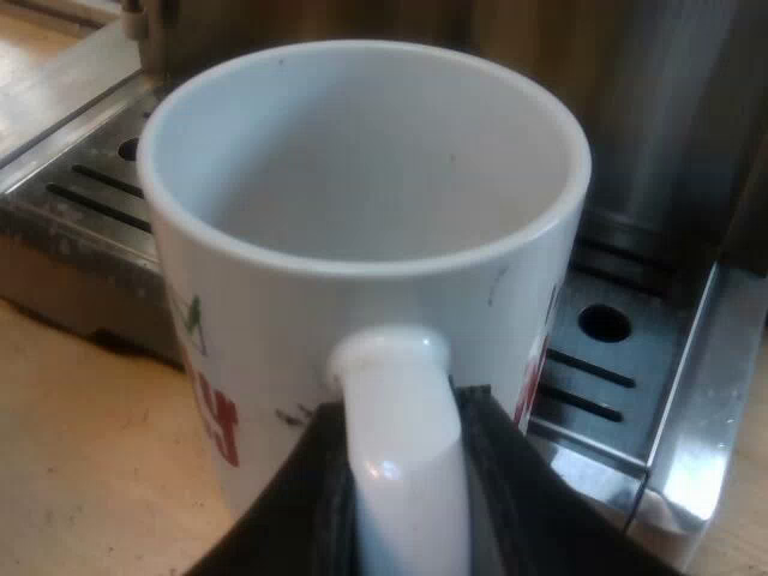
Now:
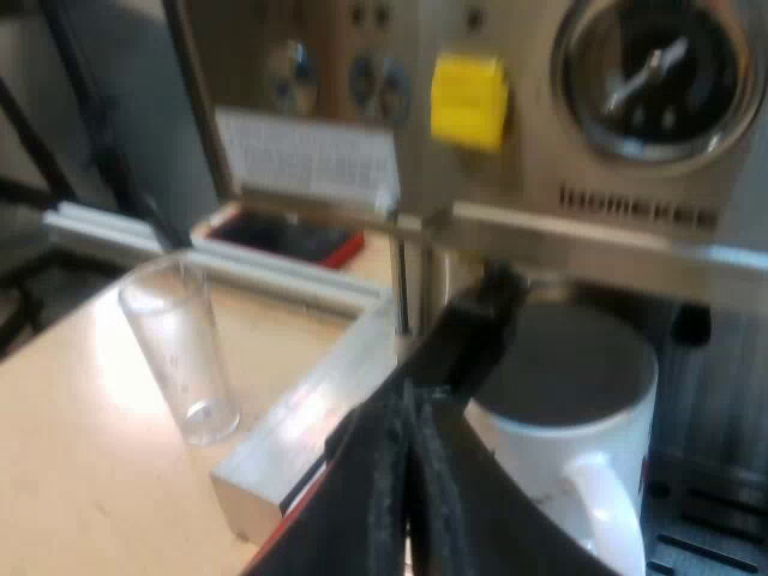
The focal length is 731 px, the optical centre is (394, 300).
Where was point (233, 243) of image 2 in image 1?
out of view
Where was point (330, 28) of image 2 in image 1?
out of view
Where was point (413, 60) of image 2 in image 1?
out of view
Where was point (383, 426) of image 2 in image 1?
on the gripper
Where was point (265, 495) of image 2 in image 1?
out of view
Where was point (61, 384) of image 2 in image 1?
out of view
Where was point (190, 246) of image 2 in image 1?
out of view
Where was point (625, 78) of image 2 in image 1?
out of view
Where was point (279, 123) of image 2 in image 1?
out of view
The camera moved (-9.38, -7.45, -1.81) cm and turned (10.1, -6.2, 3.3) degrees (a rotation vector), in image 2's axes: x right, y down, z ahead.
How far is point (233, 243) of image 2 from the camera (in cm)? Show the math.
Same point in image 1: out of view, so can't triangulate
Depth by eye ≈ 67.1 cm
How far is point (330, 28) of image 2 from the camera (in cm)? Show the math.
Same point in image 1: out of view, so can't triangulate
Depth by eye ≈ 20.0 cm
